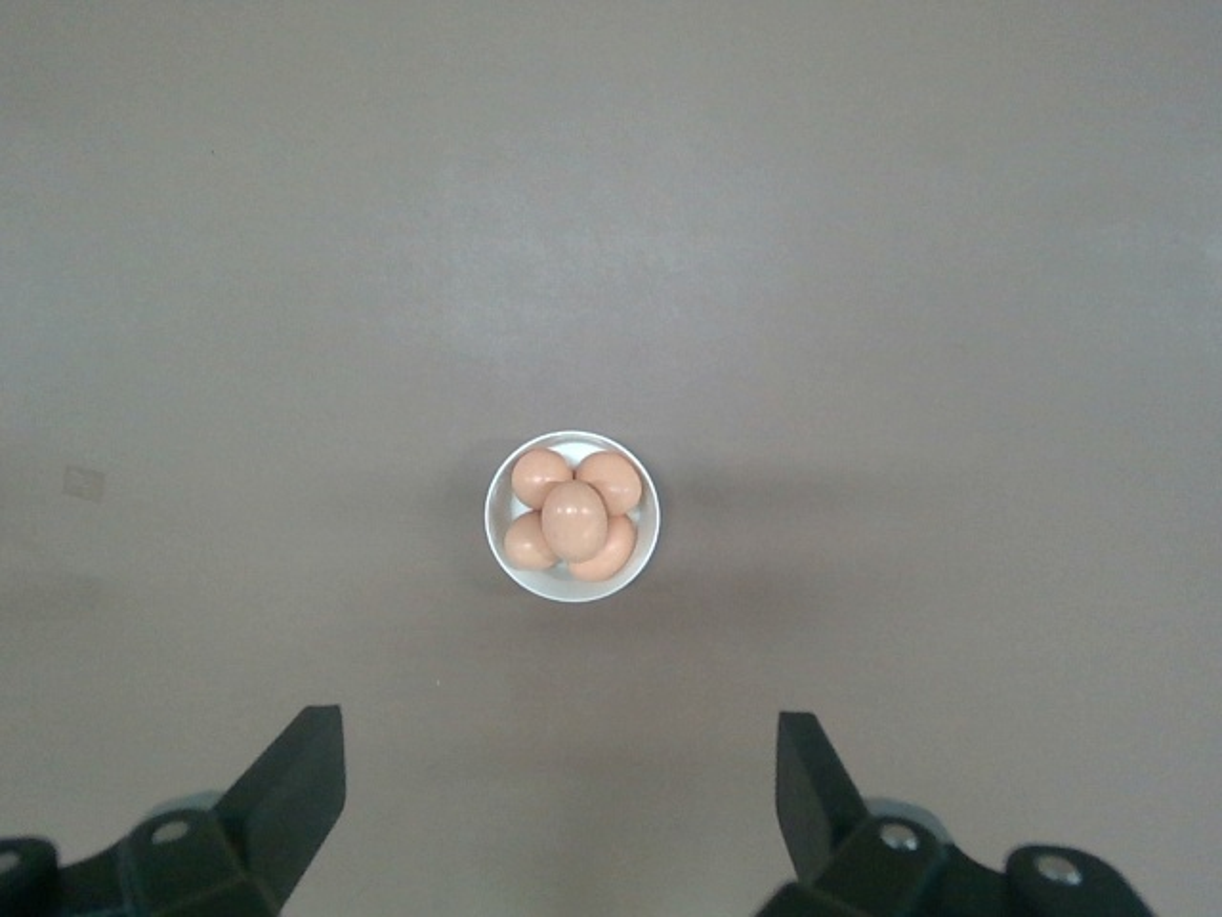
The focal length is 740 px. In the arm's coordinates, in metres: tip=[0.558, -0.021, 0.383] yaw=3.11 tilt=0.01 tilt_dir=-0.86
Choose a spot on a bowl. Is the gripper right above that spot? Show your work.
Bowl: pixel (575, 518)
Spot straight below the gripper: (597, 498)
Error right in the image ≈ -0.014 m
Error up in the image ≈ -0.011 m
Image right, in the arm's axes = (cos(yaw), sin(yaw)) = (cos(3.11), sin(3.11)) = (-1.000, 0.032)
Image up, in the arm's axes = (-sin(yaw), cos(yaw)) = (-0.032, -1.000)
Move = error right × image right + error up × image up = -0.014 × (-1.000, 0.032) + (-0.011) × (-0.032, -1.000) = (0.014, 0.011) m
Goal = tip + move = (0.558, -0.021) + (0.014, 0.011) = (0.572, -0.010) m
Length of the move = √(0.014² + 0.011²) = 0.018 m
Lined up (within 0.02 m)? 0.018 < 0.02, so yes
